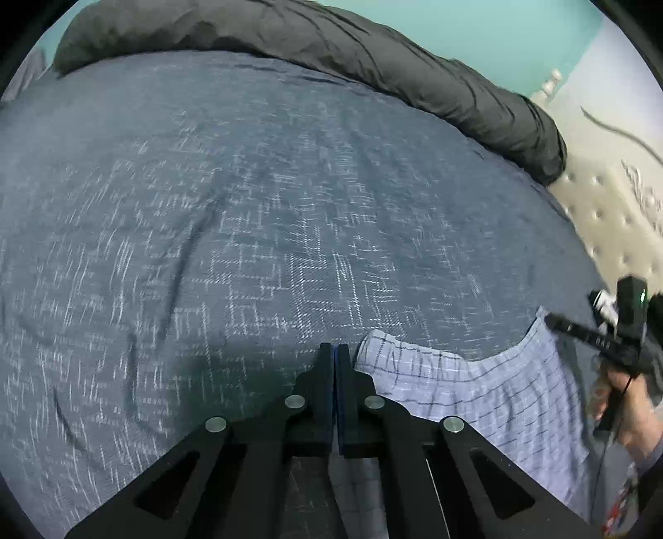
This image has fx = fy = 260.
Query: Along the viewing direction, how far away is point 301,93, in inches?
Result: Maybe 12.5 inches.
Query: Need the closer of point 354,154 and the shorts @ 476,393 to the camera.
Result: The shorts @ 476,393, it seems.
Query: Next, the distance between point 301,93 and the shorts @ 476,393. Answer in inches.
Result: 17.1 inches or so.
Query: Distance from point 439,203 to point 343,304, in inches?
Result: About 8.1 inches.
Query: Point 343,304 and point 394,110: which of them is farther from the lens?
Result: point 394,110
